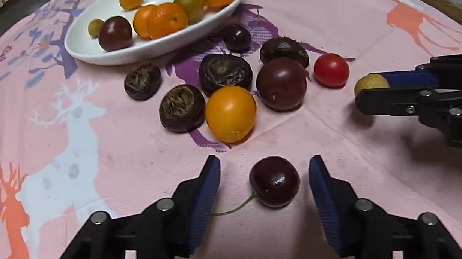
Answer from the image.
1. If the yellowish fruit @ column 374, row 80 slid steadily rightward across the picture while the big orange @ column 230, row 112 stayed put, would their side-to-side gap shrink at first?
no
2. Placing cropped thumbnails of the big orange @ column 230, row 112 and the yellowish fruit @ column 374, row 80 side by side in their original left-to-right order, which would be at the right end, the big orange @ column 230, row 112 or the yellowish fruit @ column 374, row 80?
the yellowish fruit
